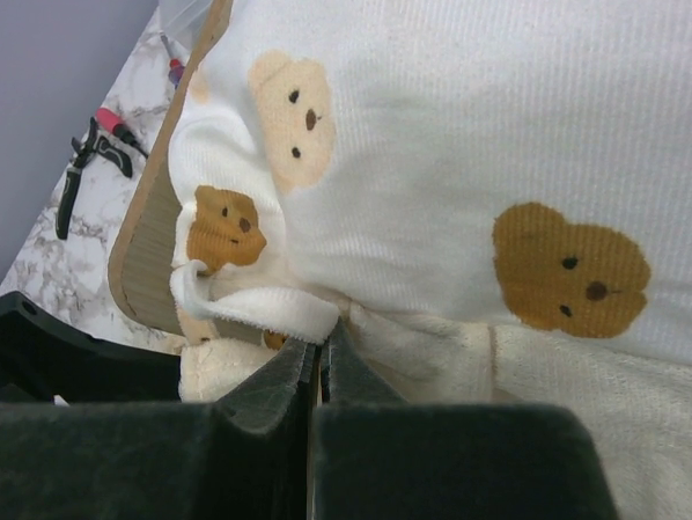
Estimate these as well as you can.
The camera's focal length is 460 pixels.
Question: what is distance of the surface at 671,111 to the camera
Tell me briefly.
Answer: The surface at 671,111 sits 7.8 cm from the camera.

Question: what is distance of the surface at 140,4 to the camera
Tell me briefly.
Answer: The surface at 140,4 sits 64.8 cm from the camera.

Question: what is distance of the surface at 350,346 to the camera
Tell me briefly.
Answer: The surface at 350,346 sits 11.3 cm from the camera.

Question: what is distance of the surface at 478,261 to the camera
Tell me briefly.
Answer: The surface at 478,261 sits 11.2 cm from the camera.

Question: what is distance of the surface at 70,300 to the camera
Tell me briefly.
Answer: The surface at 70,300 sits 49.3 cm from the camera.

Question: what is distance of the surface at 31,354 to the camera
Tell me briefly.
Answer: The surface at 31,354 sits 19.4 cm from the camera.

